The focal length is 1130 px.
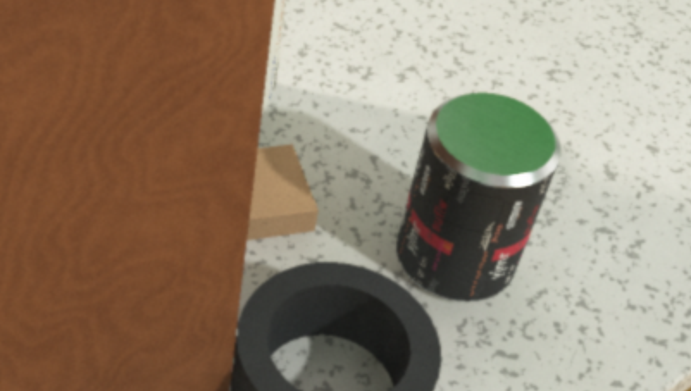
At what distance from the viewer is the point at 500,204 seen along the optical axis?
0.627 meters

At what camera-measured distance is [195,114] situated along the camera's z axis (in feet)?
1.410

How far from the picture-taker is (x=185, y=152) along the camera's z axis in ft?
1.449

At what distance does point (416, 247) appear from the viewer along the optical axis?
0.679m

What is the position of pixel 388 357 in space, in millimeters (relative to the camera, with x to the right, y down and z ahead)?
(24, 91, 646)

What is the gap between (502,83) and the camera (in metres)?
0.839

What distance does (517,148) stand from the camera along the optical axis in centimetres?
63.2

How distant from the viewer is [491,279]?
68.0cm

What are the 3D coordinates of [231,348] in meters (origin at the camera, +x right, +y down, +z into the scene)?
(-0.058, 0.078, 0.575)

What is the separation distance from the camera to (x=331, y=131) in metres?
0.781

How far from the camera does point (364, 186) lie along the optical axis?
2.459ft

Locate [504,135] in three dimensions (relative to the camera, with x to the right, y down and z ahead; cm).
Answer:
(8.7, -3.4, 63.8)
